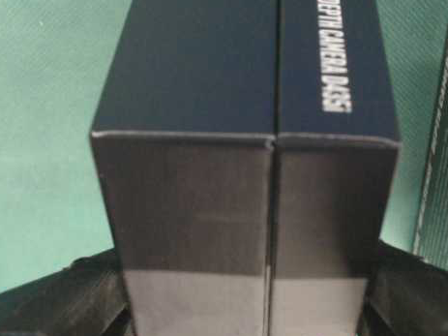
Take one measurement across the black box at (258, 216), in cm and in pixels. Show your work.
Real size ≈ 4.6 cm
Edges: (108, 216), (383, 216)
Size in pixels = 383 − 108 = 275 px
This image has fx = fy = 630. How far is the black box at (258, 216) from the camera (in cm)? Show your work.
Depth = focal length × real size ÷ size in pixels = 630 × 4.6 ÷ 275 = 10.5 cm
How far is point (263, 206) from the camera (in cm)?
10.3
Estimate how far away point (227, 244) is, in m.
0.110
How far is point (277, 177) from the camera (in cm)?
9.9
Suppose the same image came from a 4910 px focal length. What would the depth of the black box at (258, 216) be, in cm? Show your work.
Depth = focal length × real size ÷ size in pixels = 4910 × 4.6 ÷ 275 = 82.1 cm
